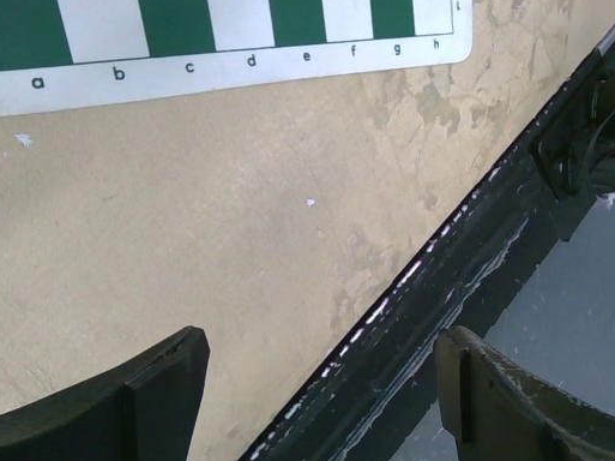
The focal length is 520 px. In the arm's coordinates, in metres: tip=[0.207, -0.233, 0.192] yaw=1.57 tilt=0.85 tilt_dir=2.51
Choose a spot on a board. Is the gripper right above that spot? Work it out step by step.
Board: pixel (56, 33)
Spot straight below the gripper: (165, 247)
Gap right in the image ≈ -0.047 m
Gap up in the image ≈ 0.110 m
Image right, in the arm's axes = (cos(yaw), sin(yaw)) = (cos(1.57), sin(1.57)) = (0.001, 1.000)
Image up, in the arm's axes = (-sin(yaw), cos(yaw)) = (-1.000, 0.001)
Move = gap right * image right + gap up * image up = -0.047 * (0.001, 1.000) + 0.110 * (-1.000, 0.001) = (-0.110, -0.047) m
Target = tip + move = (0.207, -0.233) + (-0.110, -0.047) = (0.097, -0.280) m
Length of the move = sqrt((-0.110)^2 + (-0.047)^2) = 0.120 m
Lined up (within 0.02 m)? 0.120 >= 0.02, so no
